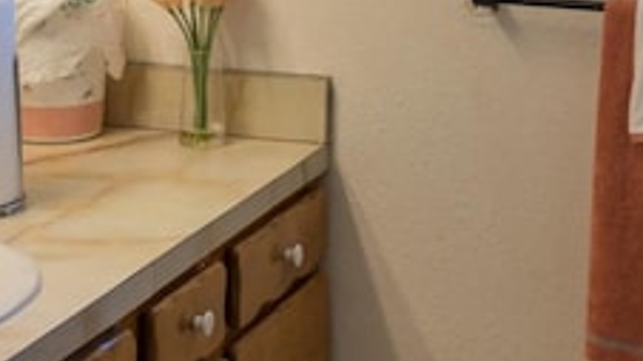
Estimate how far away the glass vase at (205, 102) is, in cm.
278.1
